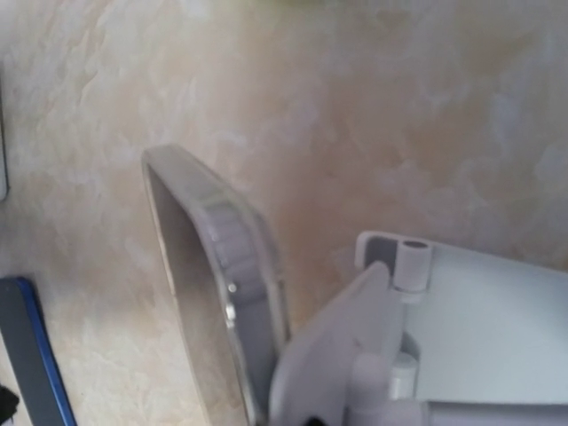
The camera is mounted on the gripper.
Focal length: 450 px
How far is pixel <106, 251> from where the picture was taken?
264 mm
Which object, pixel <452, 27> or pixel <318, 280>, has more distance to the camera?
Pixel <318, 280>
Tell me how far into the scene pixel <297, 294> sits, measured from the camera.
200 mm
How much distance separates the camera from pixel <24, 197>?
306 mm
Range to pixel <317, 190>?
187 mm
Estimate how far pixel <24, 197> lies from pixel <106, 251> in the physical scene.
99 mm
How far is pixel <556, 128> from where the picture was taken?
138 mm
